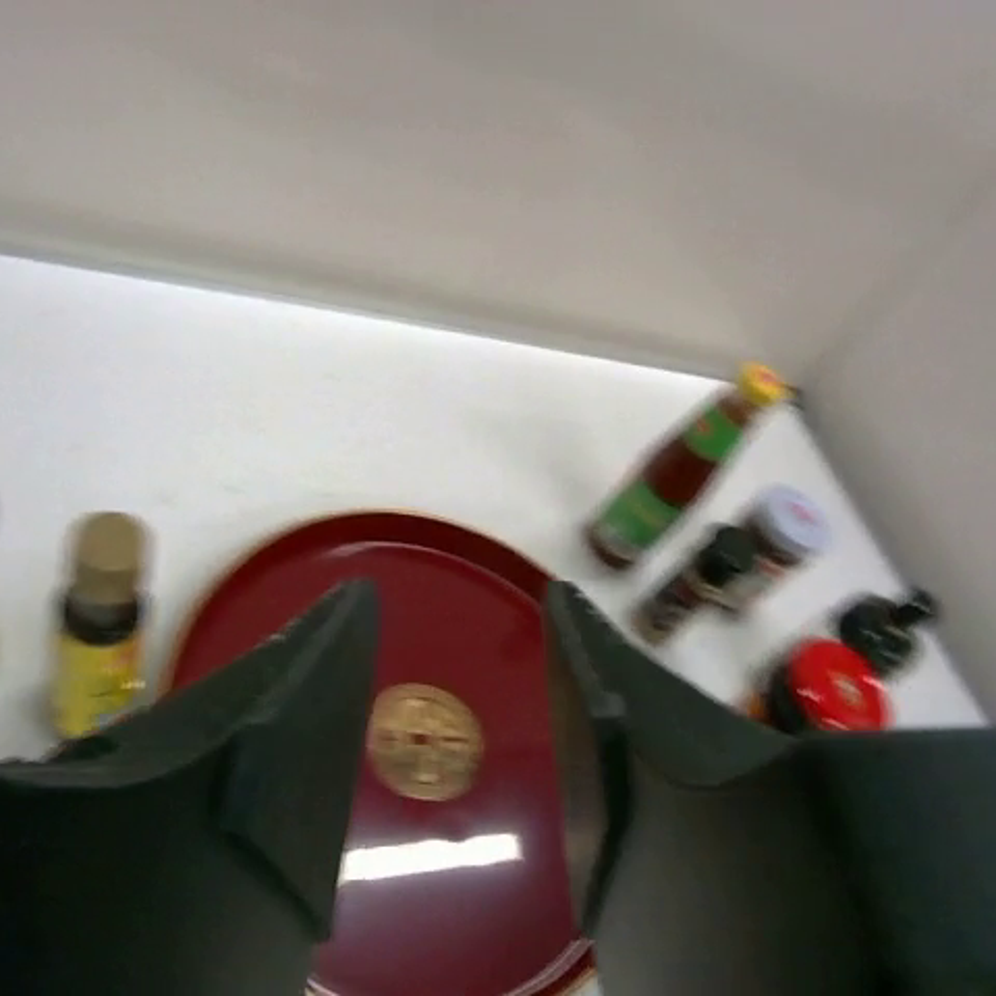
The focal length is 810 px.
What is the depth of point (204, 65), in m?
0.52
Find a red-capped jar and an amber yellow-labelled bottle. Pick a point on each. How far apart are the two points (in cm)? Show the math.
Red-capped jar: pixel (822, 685), depth ≈ 44.5 cm
Amber yellow-labelled bottle: pixel (98, 648), depth ≈ 32.9 cm
Gap across the image ≈ 34.8 cm
Depth gap = 44.5 − 32.9 = 11.6 cm
Distance = √(gap across the image² + depth gap²) = √(34.8² + 11.6²) = 36.7 cm
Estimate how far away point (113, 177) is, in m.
0.57
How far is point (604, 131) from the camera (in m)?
0.63
